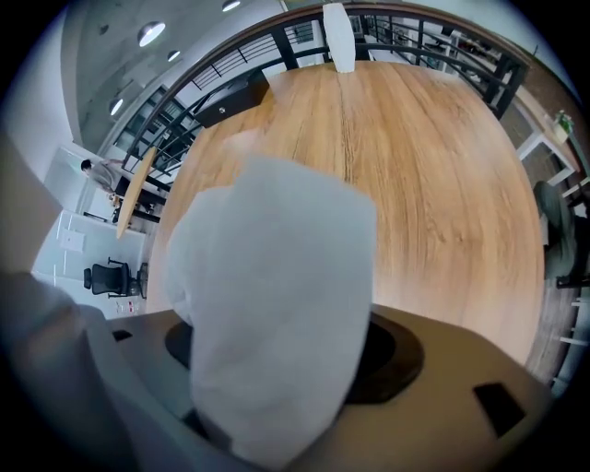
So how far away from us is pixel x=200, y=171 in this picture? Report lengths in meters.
The depth is 0.324 meters.
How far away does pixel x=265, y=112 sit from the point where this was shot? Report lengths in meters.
0.298 meters, roughly.
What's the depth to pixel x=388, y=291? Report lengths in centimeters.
Looks like 13.8 centimeters.
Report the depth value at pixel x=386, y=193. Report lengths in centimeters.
Estimated at 16.4 centimeters.
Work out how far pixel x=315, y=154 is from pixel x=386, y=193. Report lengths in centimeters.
Somewhere around 12.8 centimeters.
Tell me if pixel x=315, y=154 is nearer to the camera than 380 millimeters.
Yes
